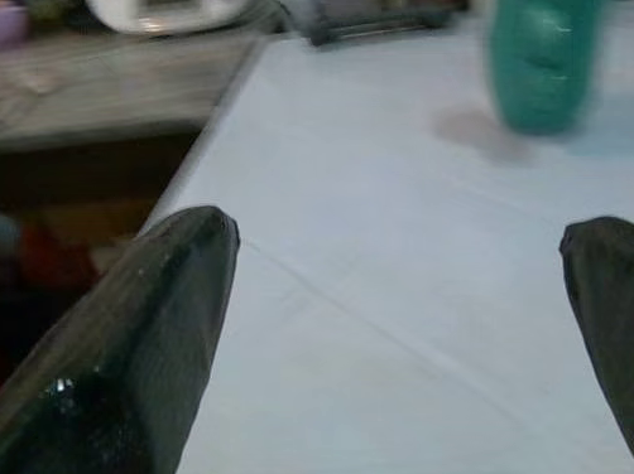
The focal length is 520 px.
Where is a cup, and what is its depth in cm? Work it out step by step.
Pixel: (544, 48)
Edges: (485, 33), (594, 62)
Size in pixels = √((594 - 485)² + (62 - 33)²) = 113 px
True size ≈ 7.0 cm
Depth = focal length × true size / size in pixels = 520 × 7.0 / 113 = 32.2 cm
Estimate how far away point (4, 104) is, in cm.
60.3
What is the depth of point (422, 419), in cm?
16.2
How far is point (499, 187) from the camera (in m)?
0.293
